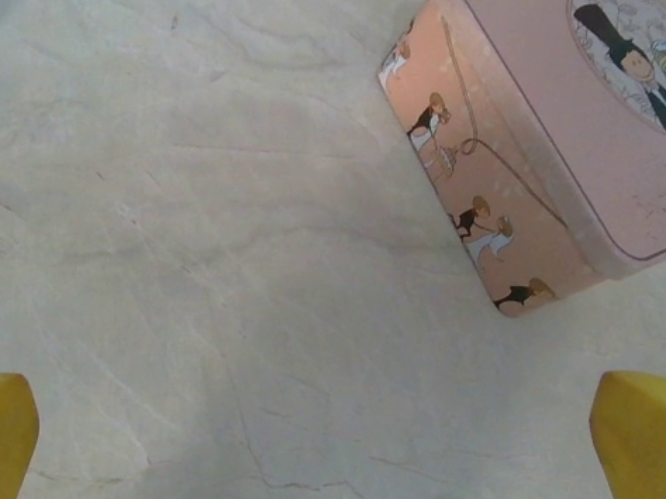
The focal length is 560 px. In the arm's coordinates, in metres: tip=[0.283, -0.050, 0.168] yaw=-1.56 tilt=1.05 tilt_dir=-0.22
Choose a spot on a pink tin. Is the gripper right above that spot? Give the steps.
Pink tin: at (577, 102)
Going straight down, the gripper lands at: (170, 476)
Gap right in the picture ≈ 0.162 m
Gap up in the picture ≈ 0.159 m
Picture right, in the arm's axes = (cos(yaw), sin(yaw)) = (cos(-1.56), sin(-1.56)) = (0.011, -1.000)
Picture up, in the arm's axes = (-sin(yaw), cos(yaw)) = (1.000, 0.011)
Move = gap right × picture right + gap up × picture up = 0.162 × (0.011, -1.000) + 0.159 × (1.000, 0.011) = (0.161, -0.160) m
Goal = tip + move = (0.283, -0.050) + (0.161, -0.160) = (0.444, -0.210) m
Length of the move = √(0.161² + (-0.160)²) = 0.227 m
Lined up (within 0.02 m)? 0.227 ≥ 0.02, so no
